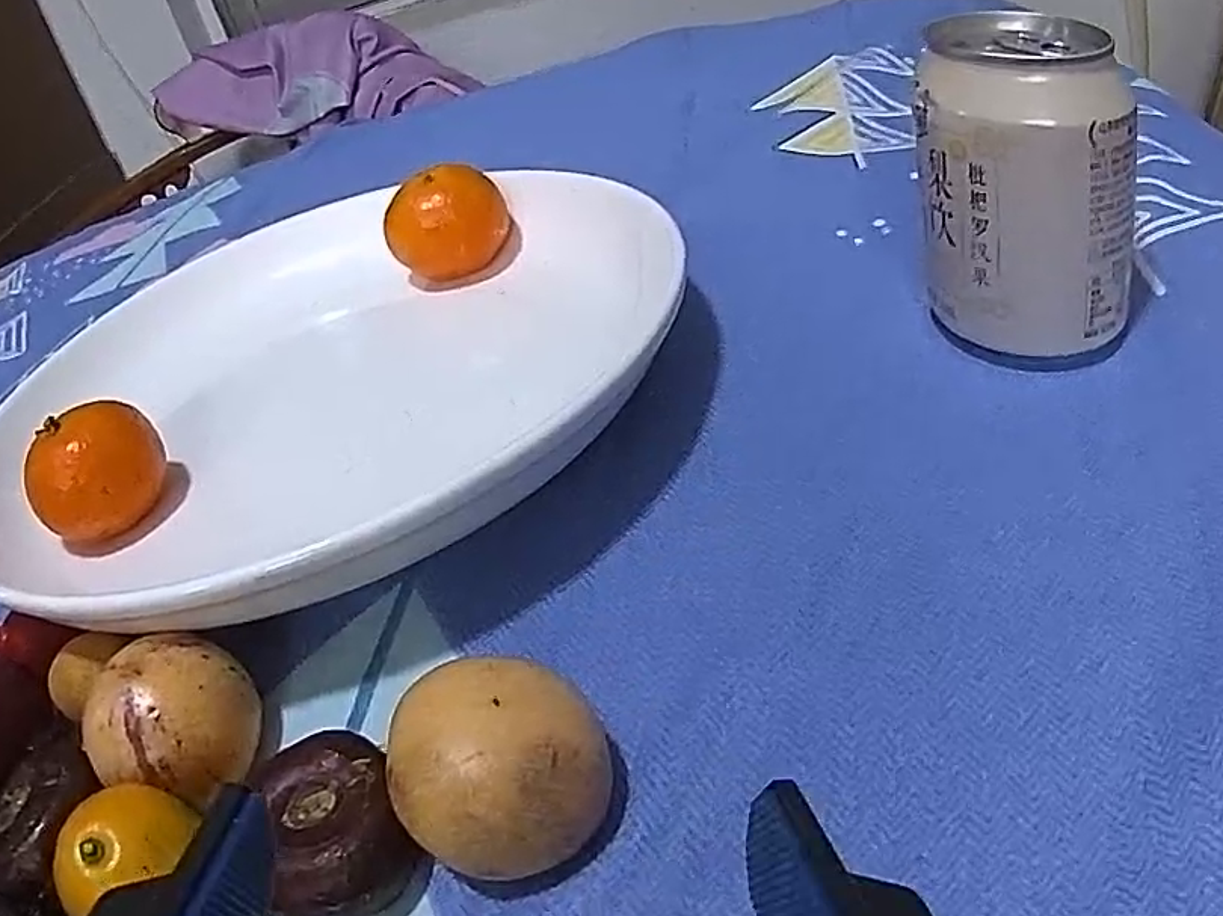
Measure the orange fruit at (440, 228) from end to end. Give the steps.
Real size ≈ 4.6 cm
Opposite edges: (404, 265), (490, 179)
Size in the image = √((490 − 404)² + (265 − 179)²) = 122 px
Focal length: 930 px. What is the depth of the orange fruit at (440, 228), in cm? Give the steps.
Distance from the camera = focal length × real size ÷ size in the image = 930 × 4.6 ÷ 122 = 35.1 cm
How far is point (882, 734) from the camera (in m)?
0.168
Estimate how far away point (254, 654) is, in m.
0.241
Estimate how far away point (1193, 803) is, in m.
0.131
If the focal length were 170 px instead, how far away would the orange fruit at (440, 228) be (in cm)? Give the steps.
Distance from the camera = focal length × real size ÷ size in the image = 170 × 4.6 ÷ 122 = 6.4 cm
